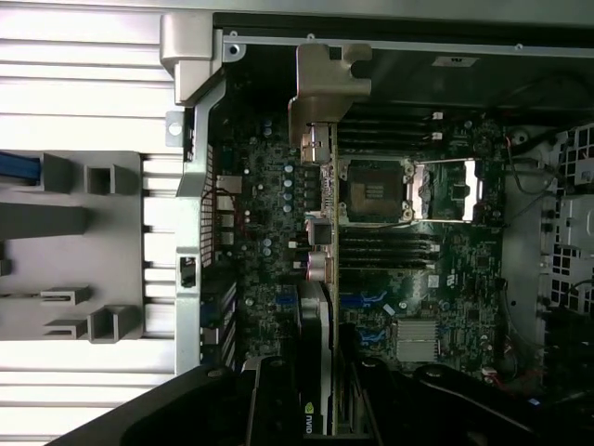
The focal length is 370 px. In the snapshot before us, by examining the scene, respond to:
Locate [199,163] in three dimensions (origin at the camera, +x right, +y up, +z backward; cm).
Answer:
(-6.6, 4.4, -25.0)

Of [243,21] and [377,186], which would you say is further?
[377,186]

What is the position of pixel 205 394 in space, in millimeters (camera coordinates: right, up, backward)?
(-23, -42, -91)

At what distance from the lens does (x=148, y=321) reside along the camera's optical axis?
407 millimetres

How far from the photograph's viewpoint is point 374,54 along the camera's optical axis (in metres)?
0.256

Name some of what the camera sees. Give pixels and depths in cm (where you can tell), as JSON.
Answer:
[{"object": "gpu", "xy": [322, 269]}, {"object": "processor socket", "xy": [373, 190], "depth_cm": 38.6}, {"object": "bracket", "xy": [327, 88], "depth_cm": 12.3}]

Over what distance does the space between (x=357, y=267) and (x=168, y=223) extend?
21.2 centimetres

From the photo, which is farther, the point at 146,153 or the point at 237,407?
the point at 146,153

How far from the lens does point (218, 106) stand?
0.880 ft

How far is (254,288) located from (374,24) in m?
0.267

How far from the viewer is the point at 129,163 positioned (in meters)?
0.395

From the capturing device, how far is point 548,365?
35.0 centimetres

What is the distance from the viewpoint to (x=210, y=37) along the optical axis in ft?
0.761

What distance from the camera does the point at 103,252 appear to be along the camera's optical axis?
398 millimetres

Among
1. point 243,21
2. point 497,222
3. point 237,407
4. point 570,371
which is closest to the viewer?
point 237,407

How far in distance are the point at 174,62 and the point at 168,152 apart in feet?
0.570

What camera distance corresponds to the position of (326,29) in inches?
9.27

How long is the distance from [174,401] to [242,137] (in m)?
0.329
